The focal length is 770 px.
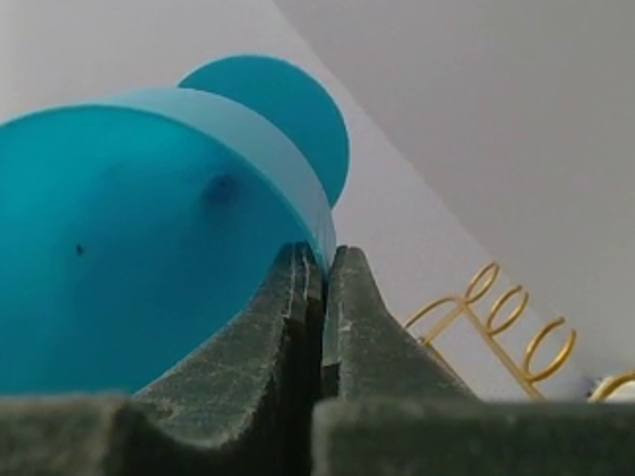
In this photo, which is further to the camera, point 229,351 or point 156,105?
point 156,105

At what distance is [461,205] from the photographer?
996 millimetres

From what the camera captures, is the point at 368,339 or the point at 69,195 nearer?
the point at 368,339

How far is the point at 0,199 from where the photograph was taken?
0.153m

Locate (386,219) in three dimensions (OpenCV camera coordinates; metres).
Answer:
(0.089, -0.025, 0.989)

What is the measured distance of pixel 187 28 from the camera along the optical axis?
937 millimetres

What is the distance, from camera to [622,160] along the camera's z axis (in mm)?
735

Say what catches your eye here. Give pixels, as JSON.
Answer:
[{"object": "wine glass", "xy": [87, 268]}, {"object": "rack", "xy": [500, 327]}]

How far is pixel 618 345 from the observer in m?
0.962

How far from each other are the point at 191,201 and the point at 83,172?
0.025 meters

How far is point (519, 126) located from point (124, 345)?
698mm

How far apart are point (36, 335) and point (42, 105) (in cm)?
76.0

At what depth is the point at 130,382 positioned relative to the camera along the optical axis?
0.174 m

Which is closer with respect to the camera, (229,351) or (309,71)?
(229,351)

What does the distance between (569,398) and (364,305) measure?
3.354 feet

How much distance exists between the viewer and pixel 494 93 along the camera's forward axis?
2.618 ft

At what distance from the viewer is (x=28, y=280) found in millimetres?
164

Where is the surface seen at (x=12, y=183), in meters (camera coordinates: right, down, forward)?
(-0.060, -0.011, 0.154)
